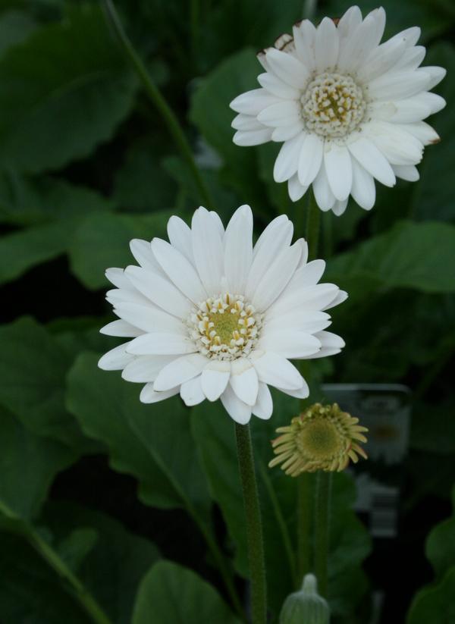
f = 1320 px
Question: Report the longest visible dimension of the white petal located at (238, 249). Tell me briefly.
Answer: 2.8 centimeters, roughly.

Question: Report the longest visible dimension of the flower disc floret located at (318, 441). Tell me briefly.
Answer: 3.3 centimeters, roughly.

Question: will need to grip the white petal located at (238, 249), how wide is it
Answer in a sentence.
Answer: It measures about 0.9 centimeters.

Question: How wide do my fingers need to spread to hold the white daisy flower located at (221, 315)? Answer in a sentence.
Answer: I'd put it at 7.8 centimeters.

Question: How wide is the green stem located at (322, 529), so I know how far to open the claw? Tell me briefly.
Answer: Just about 0.4 centimeters.

